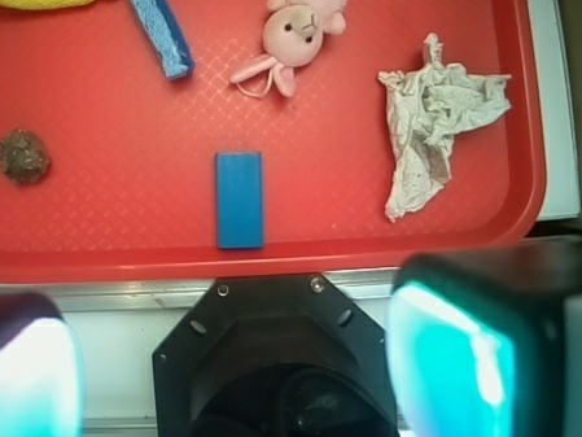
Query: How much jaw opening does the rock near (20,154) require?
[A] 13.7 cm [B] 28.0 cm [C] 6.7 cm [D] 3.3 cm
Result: [D] 3.3 cm
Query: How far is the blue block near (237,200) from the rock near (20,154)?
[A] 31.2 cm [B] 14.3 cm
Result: [B] 14.3 cm
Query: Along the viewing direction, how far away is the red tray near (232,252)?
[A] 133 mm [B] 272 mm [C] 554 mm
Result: [B] 272 mm
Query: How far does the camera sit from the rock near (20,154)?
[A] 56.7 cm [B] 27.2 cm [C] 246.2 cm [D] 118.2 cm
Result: [B] 27.2 cm
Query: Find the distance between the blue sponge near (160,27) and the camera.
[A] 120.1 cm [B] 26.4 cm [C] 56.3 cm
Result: [B] 26.4 cm
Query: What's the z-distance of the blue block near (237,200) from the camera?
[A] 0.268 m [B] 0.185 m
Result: [A] 0.268 m
